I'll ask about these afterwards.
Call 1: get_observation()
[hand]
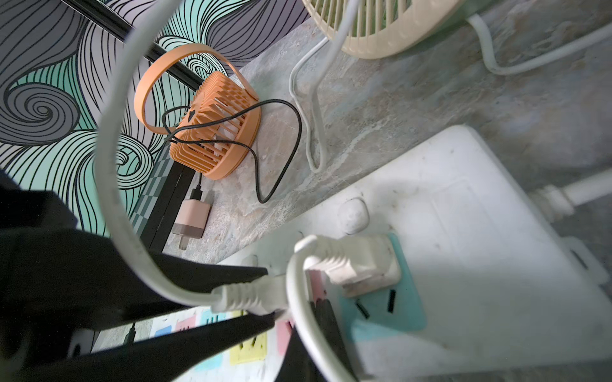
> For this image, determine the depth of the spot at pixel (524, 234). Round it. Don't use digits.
seven centimetres
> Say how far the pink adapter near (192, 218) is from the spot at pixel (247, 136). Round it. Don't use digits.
thirteen centimetres
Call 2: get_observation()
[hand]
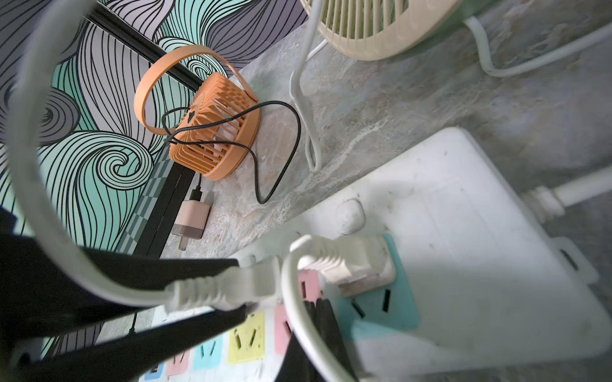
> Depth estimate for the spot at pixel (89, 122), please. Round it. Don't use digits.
forty-seven centimetres
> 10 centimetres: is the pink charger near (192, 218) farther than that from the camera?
yep
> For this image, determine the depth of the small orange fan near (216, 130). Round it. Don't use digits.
twenty-eight centimetres
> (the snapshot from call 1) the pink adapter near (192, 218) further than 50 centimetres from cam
nope
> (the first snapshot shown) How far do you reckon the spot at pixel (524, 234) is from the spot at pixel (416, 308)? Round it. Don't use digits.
four centimetres
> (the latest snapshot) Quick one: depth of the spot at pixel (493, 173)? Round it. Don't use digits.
eight centimetres
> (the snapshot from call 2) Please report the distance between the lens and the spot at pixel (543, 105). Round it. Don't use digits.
ten centimetres
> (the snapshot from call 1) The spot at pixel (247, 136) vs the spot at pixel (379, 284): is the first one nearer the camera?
nope
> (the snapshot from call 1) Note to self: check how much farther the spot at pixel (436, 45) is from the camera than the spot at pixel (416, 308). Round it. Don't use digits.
seven centimetres
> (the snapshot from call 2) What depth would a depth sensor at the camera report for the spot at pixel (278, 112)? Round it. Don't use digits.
twenty-eight centimetres
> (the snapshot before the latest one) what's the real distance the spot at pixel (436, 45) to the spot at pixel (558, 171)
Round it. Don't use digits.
eleven centimetres
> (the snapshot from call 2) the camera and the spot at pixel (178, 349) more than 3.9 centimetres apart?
yep
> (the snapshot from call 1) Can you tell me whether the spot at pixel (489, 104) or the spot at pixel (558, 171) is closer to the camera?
the spot at pixel (558, 171)
